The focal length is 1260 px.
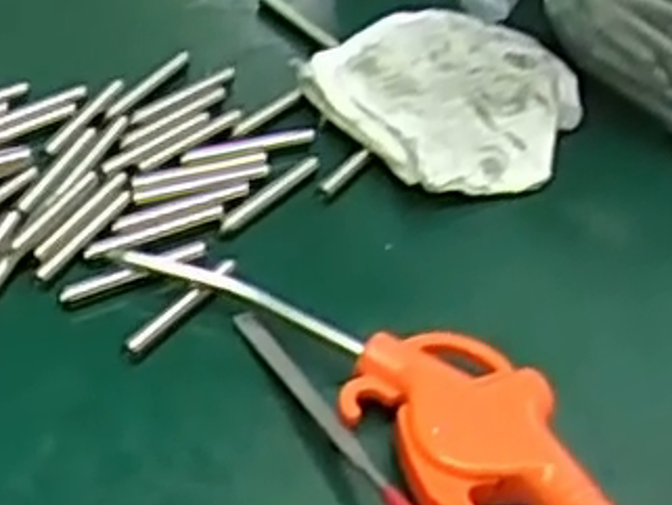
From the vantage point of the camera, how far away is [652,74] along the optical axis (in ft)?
1.813

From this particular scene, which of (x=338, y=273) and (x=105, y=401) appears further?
(x=338, y=273)

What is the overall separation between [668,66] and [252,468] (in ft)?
0.861

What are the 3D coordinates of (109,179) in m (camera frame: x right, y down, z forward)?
(-0.090, -0.029, 0.499)

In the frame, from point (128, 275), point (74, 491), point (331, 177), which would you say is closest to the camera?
point (74, 491)

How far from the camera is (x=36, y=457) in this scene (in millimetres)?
398

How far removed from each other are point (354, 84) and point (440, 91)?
0.039 m

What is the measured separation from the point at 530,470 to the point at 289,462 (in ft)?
0.252

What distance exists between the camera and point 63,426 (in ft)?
1.342

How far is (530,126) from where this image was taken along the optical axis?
1.802 feet

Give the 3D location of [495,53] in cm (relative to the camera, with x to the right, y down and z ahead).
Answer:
(7.1, -9.0, 57.9)

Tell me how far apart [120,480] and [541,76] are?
27.8cm

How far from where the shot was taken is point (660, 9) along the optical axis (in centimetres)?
53.7

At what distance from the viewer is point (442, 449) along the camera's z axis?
1.316 feet

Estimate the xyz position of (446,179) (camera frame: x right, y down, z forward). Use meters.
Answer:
(0.045, -0.030, 0.517)

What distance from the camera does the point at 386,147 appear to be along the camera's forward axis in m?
0.527

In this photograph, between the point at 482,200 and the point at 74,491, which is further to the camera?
the point at 482,200

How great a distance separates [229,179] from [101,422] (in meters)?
0.131

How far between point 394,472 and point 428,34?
248mm

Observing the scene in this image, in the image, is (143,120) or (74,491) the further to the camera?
(143,120)

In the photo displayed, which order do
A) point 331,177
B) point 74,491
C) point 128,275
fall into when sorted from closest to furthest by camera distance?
point 74,491
point 128,275
point 331,177

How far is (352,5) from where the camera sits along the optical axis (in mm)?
685

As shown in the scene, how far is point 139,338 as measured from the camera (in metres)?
0.435
